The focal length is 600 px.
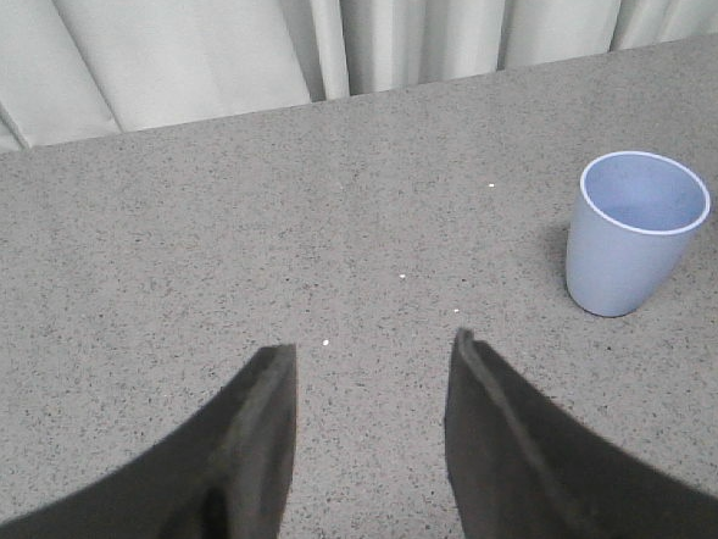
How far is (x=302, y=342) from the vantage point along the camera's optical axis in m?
0.445

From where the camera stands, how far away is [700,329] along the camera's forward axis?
1.427 feet

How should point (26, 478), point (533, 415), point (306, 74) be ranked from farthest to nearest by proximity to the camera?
point (306, 74) → point (26, 478) → point (533, 415)

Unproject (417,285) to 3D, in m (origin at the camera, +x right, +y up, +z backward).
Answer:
(0.046, -0.013, -0.473)

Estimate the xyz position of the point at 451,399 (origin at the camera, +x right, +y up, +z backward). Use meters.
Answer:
(0.018, -0.025, -0.115)

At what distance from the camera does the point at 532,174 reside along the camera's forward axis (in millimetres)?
550

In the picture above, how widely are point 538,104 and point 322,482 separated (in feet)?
1.452

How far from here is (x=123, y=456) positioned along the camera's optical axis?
39.5cm

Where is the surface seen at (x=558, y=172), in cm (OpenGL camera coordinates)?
(18.6, 9.0, -55.1)

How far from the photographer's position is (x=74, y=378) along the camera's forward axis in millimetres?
434

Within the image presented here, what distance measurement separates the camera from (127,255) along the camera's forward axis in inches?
19.97

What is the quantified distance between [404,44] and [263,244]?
0.944ft

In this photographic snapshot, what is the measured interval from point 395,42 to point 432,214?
0.219m

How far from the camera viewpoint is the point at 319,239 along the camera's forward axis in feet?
1.674

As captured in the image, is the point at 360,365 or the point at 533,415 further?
the point at 360,365

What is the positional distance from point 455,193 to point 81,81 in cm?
36.5

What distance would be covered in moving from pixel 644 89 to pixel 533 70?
118 millimetres

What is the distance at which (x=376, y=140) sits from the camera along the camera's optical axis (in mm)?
593

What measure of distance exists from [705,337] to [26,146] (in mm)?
631

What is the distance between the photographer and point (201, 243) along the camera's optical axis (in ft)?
1.683

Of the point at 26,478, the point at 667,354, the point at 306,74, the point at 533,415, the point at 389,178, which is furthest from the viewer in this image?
the point at 306,74

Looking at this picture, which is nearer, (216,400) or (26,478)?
(216,400)

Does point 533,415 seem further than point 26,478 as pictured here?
No
